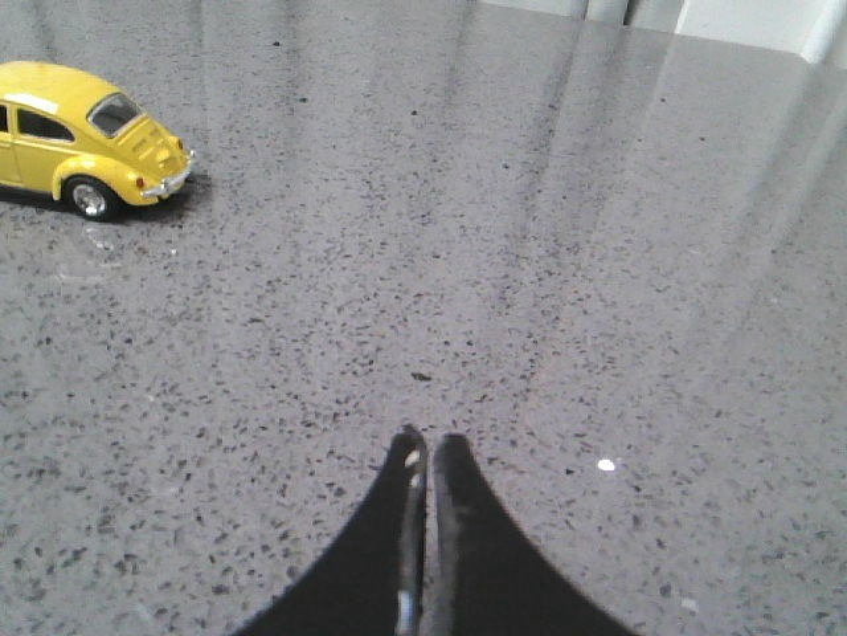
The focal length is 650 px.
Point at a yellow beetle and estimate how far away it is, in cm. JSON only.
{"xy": [77, 142], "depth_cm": 24.1}
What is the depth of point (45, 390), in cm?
18.6
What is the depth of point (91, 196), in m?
0.251
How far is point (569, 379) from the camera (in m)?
0.222
